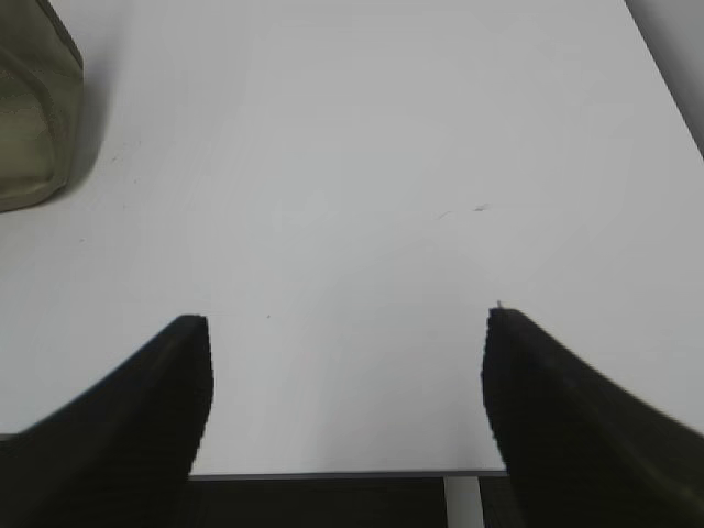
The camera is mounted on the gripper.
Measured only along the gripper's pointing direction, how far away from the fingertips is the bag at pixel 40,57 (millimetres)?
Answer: about 284 millimetres
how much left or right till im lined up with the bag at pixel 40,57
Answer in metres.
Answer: left: 0.199 metres
